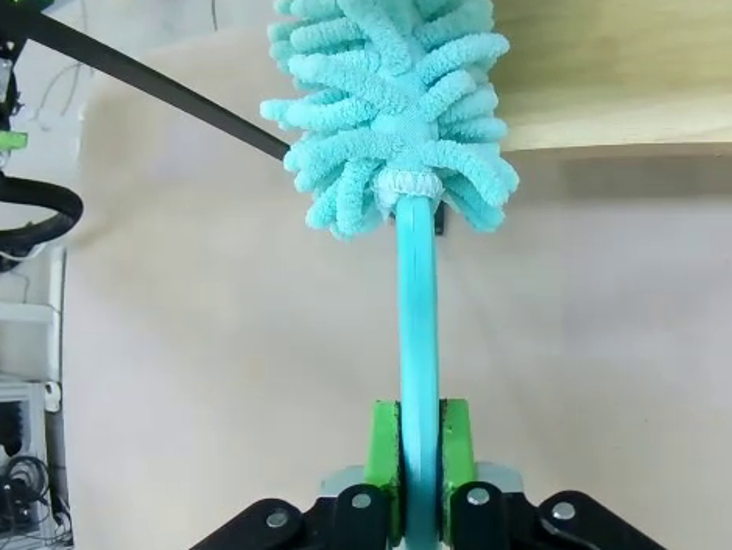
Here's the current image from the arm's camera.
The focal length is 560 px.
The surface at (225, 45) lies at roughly 19.0 inches from the camera.
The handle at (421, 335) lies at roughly 5.1 inches from the camera.
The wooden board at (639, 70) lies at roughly 7.4 inches from the camera.
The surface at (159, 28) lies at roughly 69.7 inches from the camera.
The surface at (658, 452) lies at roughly 12.2 inches from the camera.
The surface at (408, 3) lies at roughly 5.2 inches from the camera.
